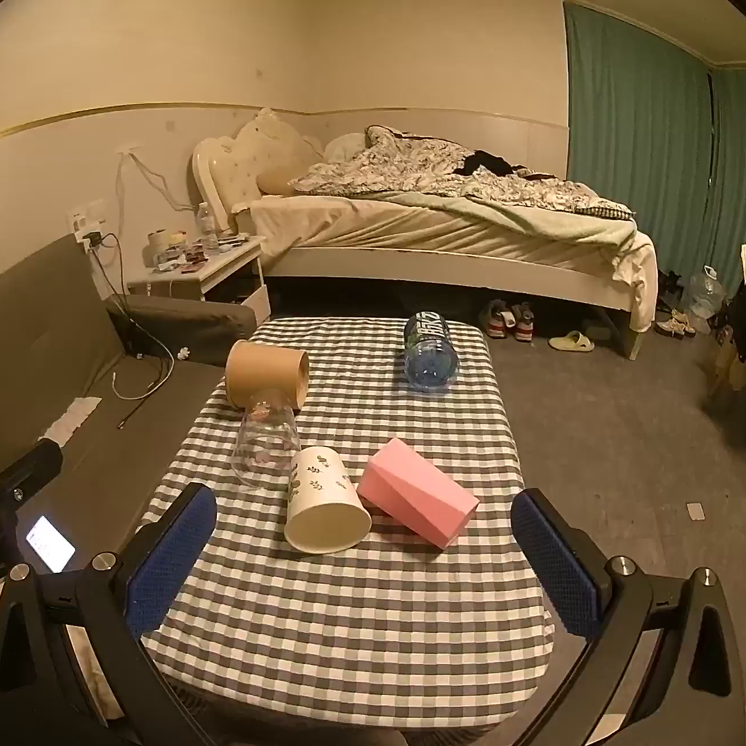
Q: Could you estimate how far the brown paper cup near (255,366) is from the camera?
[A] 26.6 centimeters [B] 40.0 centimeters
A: B
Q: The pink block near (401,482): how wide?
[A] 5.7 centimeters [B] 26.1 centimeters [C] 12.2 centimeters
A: A
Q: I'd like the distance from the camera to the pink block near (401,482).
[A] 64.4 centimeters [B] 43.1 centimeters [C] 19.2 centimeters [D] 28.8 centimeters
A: D
